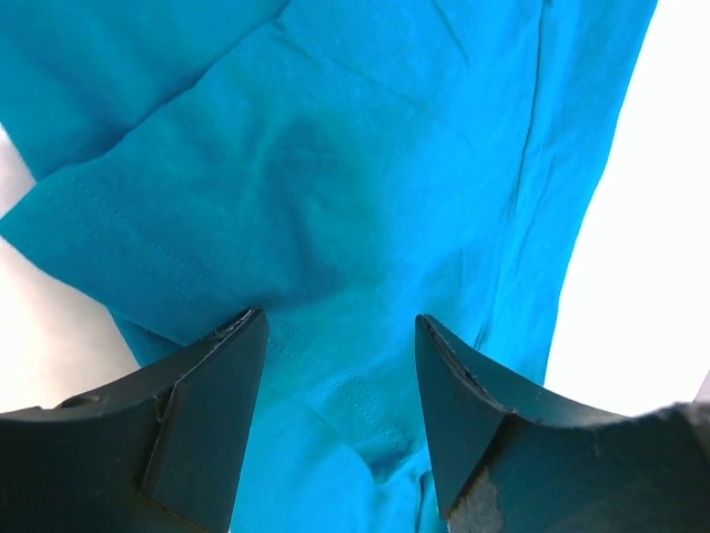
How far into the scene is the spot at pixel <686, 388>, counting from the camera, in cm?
56.2

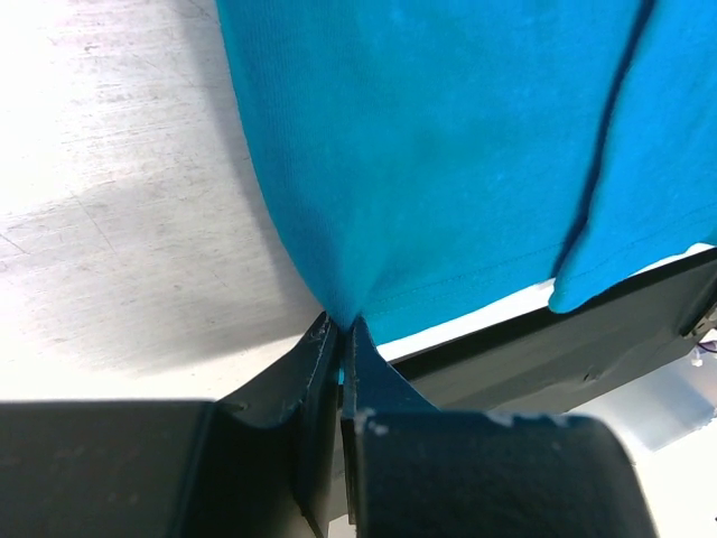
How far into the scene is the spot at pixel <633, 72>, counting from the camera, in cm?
13.1

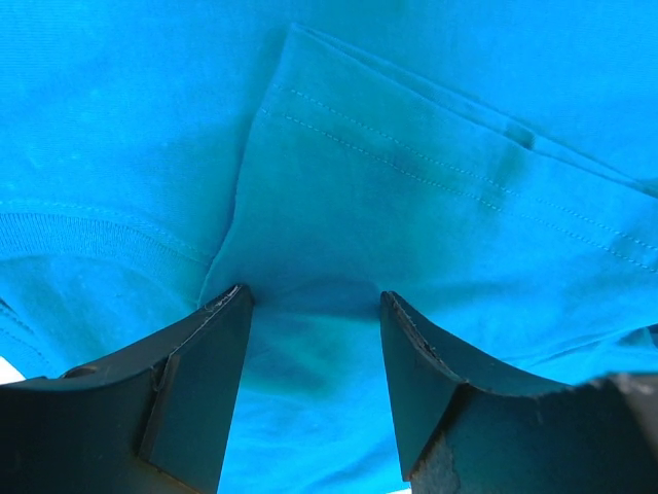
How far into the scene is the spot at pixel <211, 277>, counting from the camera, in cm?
14.2

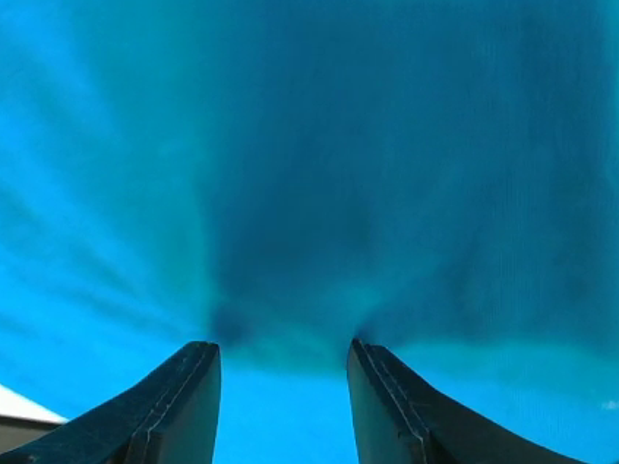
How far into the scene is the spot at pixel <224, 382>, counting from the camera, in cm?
17.9

